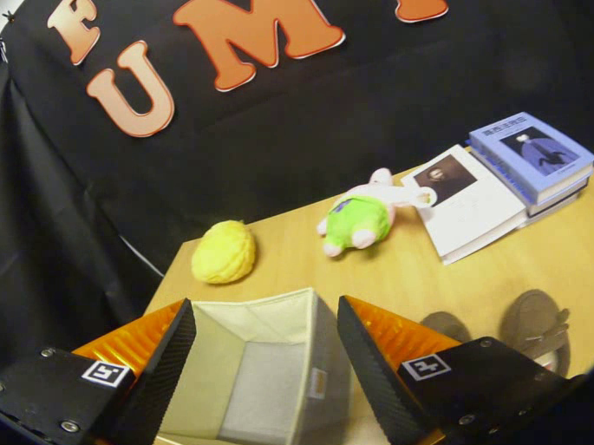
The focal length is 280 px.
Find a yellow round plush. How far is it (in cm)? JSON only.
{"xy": [224, 257], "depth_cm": 56.5}
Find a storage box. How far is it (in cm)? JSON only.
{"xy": [285, 387], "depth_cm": 30.6}
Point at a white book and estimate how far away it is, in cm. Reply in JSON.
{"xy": [478, 211], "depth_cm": 37.3}
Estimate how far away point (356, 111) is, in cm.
67.5
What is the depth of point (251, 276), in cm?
61.0
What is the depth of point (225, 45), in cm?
64.2
